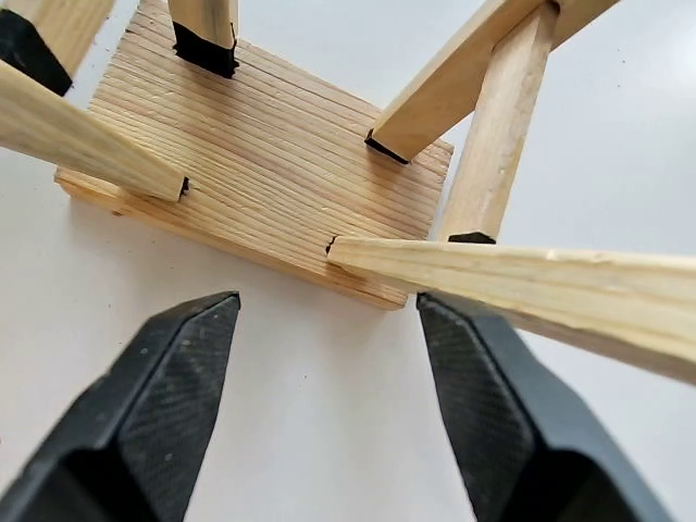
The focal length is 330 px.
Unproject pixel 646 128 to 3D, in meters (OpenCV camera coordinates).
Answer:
(0.322, -0.159, 0.343)

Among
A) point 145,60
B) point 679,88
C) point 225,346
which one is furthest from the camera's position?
point 679,88

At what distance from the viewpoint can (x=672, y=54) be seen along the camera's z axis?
1.191 feet

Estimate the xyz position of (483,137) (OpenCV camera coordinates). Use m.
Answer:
(0.054, -0.054, 0.125)

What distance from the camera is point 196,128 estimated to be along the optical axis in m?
0.195

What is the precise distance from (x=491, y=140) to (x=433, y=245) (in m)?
0.049

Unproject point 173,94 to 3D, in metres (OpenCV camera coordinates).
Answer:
(-0.098, -0.109, 0.194)

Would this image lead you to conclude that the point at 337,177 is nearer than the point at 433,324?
No

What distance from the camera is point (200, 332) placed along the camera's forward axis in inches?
2.97

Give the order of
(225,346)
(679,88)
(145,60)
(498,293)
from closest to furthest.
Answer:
(498,293), (225,346), (145,60), (679,88)

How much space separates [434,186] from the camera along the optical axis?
23.4 centimetres

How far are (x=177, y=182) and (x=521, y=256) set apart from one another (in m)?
0.166

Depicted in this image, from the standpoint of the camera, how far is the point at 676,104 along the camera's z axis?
0.358 meters

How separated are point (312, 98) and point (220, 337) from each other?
186mm

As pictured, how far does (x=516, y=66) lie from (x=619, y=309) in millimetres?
108

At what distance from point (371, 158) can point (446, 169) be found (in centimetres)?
5.7

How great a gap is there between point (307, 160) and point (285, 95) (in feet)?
0.145

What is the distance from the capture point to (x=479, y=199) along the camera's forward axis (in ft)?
0.372

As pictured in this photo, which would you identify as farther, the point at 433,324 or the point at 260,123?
the point at 260,123

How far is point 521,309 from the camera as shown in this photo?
0.069 m

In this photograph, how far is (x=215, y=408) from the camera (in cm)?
8.7

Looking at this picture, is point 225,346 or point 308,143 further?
point 308,143

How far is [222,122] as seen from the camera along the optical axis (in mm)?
199
